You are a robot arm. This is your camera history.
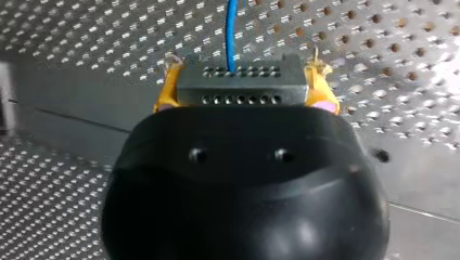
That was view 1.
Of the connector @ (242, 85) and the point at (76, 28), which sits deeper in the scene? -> Between the connector @ (242, 85) and the point at (76, 28), the greater distance from the camera belongs to the point at (76, 28).
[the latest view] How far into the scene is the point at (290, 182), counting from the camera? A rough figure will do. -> Looking through the camera, the point at (290, 182) is about 7 cm away.
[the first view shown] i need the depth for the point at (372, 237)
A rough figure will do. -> The distance from the camera to the point at (372, 237) is 8 cm.
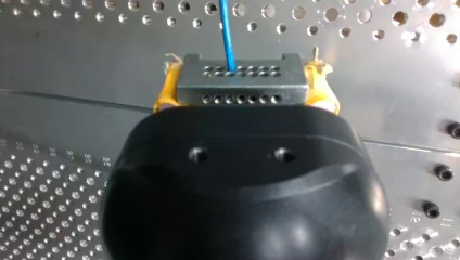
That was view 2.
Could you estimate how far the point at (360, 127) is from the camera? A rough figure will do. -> The distance between the camera and the point at (360, 127) comes out to 23 cm.
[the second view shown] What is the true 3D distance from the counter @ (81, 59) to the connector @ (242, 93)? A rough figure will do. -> The actual distance between the counter @ (81, 59) and the connector @ (242, 93) is close to 20 cm.
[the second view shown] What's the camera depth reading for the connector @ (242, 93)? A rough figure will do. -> The connector @ (242, 93) lies at roughly 12 cm from the camera.
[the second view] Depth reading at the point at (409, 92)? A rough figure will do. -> The point at (409, 92) appears at a camera distance of 21 cm.
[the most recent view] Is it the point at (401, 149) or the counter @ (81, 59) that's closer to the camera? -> Comparing the point at (401, 149) and the counter @ (81, 59), the smaller distance from the camera belongs to the point at (401, 149).
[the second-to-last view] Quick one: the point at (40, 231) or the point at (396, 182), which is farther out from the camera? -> Depth comparison of the point at (396, 182) and the point at (40, 231): the farther is the point at (40, 231).
